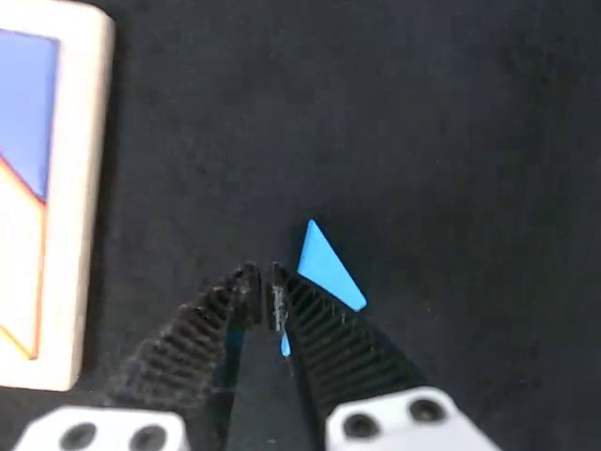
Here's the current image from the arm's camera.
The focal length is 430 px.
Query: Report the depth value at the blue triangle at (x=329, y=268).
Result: From where the picture was taken, the blue triangle at (x=329, y=268) is about 14.5 cm away.
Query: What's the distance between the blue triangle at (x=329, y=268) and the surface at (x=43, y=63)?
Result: As the crow flies, the blue triangle at (x=329, y=268) to the surface at (x=43, y=63) is 11.1 cm.
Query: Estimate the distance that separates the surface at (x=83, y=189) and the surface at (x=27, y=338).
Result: The surface at (x=27, y=338) lies at a distance from the surface at (x=83, y=189) of about 5.3 cm.
